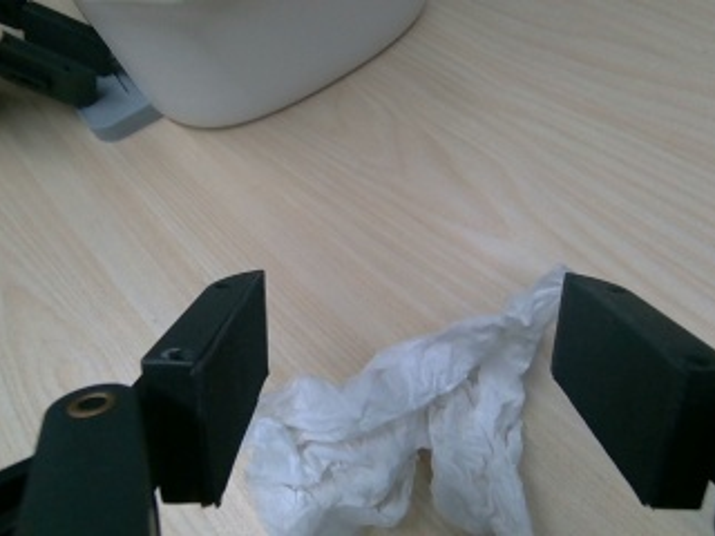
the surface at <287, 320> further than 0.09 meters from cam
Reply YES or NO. YES.
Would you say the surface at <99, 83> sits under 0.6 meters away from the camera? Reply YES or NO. YES.
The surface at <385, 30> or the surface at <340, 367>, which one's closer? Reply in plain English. The surface at <340, 367> is closer.
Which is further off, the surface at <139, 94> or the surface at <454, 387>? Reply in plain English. The more distant is the surface at <139, 94>.
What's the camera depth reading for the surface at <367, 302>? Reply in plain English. 0.193 meters or so.
